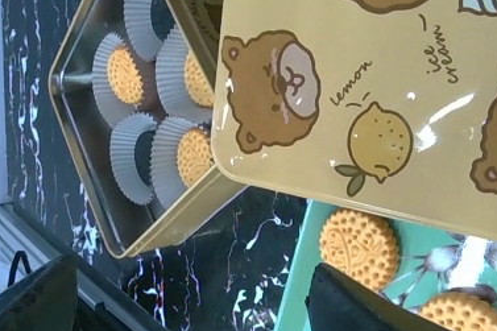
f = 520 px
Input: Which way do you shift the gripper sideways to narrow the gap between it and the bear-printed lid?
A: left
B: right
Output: B
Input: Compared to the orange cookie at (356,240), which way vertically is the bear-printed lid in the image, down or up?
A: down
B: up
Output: B
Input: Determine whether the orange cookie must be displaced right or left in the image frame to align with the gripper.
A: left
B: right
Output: A
